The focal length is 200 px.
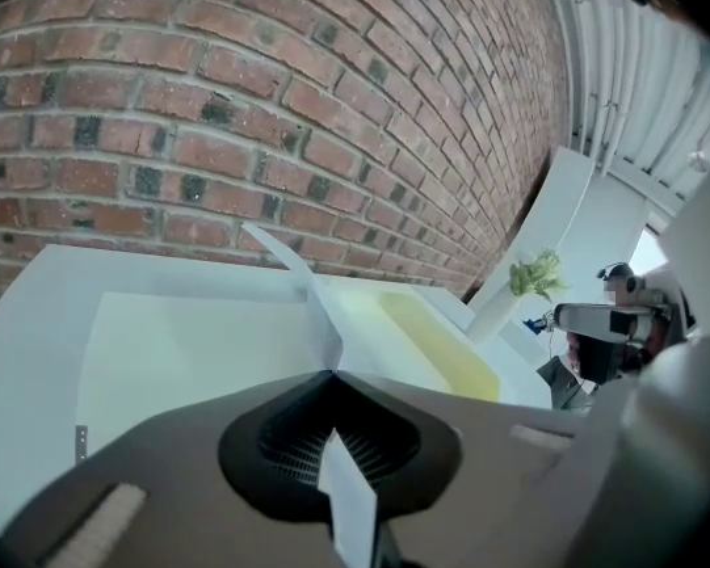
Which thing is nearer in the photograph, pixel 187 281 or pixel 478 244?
pixel 187 281

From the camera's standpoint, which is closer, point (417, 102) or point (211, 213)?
point (211, 213)

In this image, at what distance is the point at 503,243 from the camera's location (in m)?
1.226

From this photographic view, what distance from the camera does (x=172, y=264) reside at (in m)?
0.231

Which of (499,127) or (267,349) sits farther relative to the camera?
(499,127)

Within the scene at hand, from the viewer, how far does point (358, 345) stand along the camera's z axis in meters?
0.302

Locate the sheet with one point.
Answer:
(303, 289)

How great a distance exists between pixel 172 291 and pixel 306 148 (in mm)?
285

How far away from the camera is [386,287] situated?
0.417 m

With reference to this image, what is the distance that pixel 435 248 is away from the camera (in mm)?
688

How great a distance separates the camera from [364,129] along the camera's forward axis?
11.55 inches

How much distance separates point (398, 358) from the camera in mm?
320

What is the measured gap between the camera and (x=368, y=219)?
432 mm

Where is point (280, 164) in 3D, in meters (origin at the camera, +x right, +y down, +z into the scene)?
(-0.112, -0.183, 0.261)

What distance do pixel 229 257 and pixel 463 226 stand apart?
0.790m

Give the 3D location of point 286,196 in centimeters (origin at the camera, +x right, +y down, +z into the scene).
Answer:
(-11.2, -14.6, 29.9)

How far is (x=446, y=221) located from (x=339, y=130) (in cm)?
48.1

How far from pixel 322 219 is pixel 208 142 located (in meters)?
0.231
